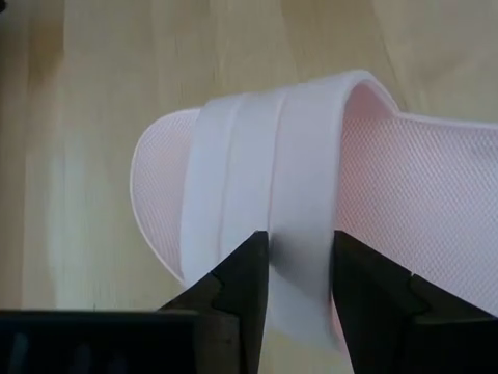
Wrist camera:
To aim straight at the pink slide at (301, 161), how far up or down in the gripper's frame should the gripper travel, in millimeters? 28 up
How far to go forward till I'm level with the pink slide at (301, 161), in millimeters? 7
